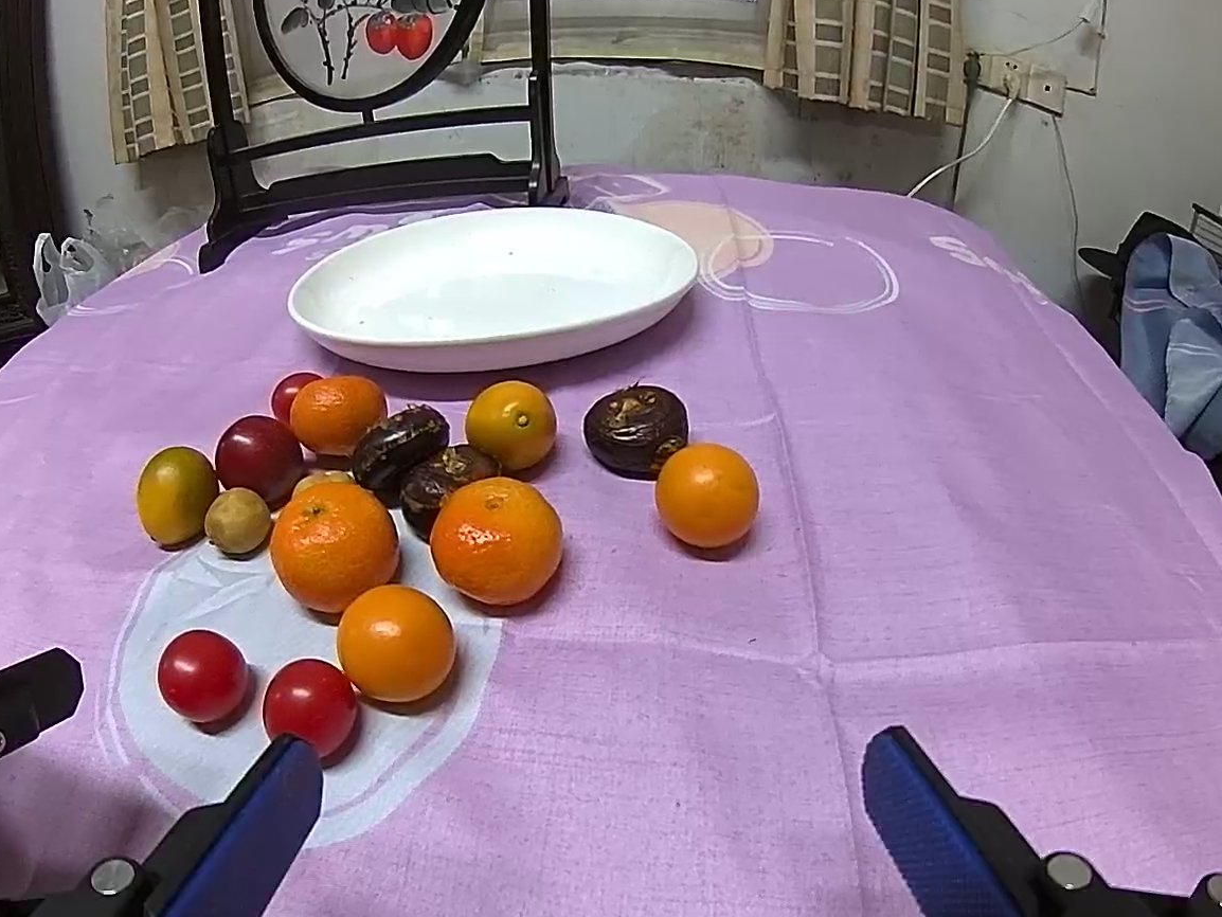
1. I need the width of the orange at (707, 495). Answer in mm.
37 mm
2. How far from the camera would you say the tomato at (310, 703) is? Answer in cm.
16.4 cm
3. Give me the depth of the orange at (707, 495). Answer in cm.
22.0 cm
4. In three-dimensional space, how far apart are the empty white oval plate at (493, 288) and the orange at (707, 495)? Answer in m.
0.267 m
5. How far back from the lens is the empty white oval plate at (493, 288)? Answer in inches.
16.1 in
